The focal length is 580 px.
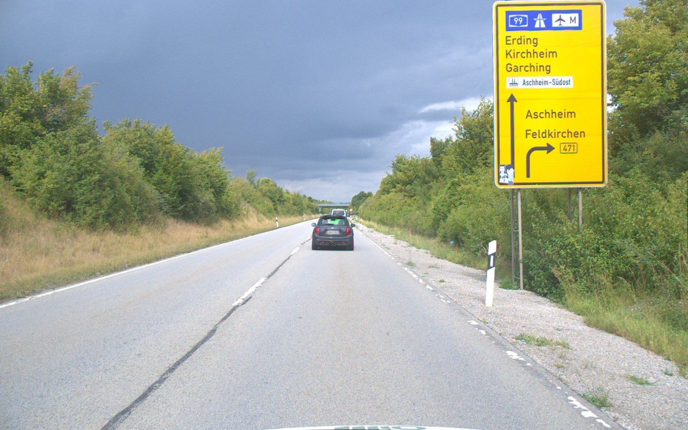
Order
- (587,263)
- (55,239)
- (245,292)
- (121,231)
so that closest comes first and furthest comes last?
(245,292), (587,263), (55,239), (121,231)

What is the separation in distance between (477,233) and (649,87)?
7.83 meters

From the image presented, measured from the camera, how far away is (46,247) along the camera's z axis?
18.5 metres

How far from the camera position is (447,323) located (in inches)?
316

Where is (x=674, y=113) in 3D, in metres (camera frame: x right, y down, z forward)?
(7.80, -2.24, 13.87)

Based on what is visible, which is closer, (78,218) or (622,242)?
(622,242)

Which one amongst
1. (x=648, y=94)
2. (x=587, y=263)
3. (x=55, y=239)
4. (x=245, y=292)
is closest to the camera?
(x=245, y=292)

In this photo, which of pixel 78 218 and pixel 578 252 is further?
pixel 78 218

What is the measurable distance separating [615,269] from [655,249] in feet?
2.63

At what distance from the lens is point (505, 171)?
12.7m

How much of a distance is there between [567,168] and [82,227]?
18.8 m

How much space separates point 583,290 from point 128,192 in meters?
24.3

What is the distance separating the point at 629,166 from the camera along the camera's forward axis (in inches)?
627

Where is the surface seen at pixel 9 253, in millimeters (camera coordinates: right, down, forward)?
(-9934, 1155, 16888)

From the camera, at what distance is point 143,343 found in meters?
6.64

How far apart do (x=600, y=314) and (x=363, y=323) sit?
3572 millimetres

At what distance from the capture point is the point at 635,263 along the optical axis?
11392 mm

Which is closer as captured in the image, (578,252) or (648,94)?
(578,252)

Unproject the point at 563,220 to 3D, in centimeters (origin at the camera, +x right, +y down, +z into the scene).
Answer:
(535, 22, 1447)

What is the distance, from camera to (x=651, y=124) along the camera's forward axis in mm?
16366

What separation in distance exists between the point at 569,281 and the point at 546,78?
4119 millimetres

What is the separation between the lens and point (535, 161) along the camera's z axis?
12.4 meters

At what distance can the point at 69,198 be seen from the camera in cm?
2315
